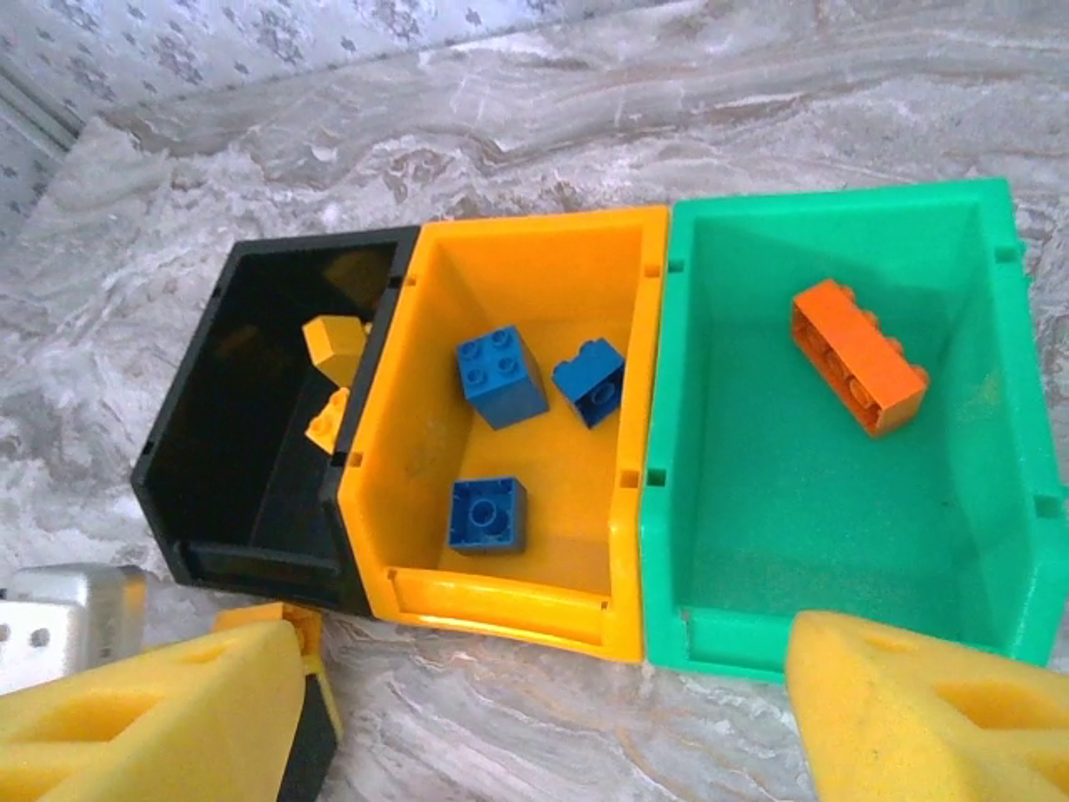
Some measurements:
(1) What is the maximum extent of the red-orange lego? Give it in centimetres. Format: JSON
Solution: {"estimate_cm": 6.8}
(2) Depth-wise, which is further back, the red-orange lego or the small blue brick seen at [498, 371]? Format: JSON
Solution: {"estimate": "small blue brick"}
